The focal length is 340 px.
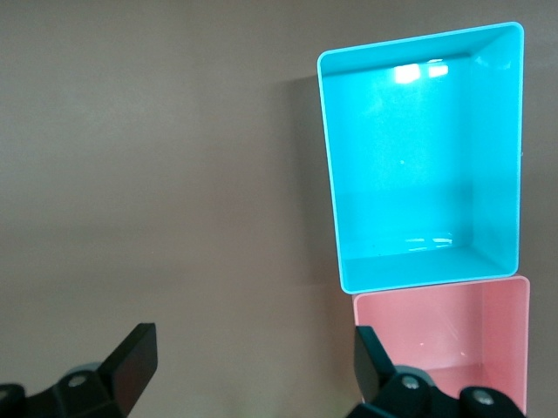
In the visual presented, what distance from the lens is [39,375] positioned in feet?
2.105

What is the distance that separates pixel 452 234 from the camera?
1.793 feet

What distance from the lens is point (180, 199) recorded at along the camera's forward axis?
1.805ft

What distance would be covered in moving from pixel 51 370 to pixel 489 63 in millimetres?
897

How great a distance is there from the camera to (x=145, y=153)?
21.07 inches

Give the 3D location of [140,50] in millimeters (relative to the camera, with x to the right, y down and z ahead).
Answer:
(-210, -240, 500)

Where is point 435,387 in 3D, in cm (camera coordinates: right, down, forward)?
(4.9, 5.6, 10.6)

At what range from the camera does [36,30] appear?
19.67 inches

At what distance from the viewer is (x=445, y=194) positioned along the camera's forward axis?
0.532 m

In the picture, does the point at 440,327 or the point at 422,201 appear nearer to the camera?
the point at 422,201

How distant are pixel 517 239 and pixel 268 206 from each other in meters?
0.352

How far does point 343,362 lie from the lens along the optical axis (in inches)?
23.88

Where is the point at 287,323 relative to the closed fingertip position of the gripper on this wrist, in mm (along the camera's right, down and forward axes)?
(22, 140, 430)

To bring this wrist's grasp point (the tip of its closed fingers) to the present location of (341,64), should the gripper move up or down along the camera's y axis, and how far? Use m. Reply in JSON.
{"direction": "up", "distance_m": 0.256}

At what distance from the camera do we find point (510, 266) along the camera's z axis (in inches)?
18.14

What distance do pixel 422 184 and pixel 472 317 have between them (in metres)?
0.253

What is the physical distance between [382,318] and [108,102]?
57.1cm

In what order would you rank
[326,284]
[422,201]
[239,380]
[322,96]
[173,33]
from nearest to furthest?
1. [322,96]
2. [173,33]
3. [422,201]
4. [326,284]
5. [239,380]

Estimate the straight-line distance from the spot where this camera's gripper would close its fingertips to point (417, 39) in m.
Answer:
0.382

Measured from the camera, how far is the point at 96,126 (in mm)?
529

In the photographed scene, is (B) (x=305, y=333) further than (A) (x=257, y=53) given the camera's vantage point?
Yes

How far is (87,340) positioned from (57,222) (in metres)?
0.229

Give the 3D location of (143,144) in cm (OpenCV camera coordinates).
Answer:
(-21.8, -10.4, 53.2)

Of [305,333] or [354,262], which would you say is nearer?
[354,262]

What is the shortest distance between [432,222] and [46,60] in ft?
2.140

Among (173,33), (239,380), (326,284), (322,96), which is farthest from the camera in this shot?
(239,380)

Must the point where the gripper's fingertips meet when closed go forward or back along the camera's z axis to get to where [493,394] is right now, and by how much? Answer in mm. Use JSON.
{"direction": "back", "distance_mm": 68}
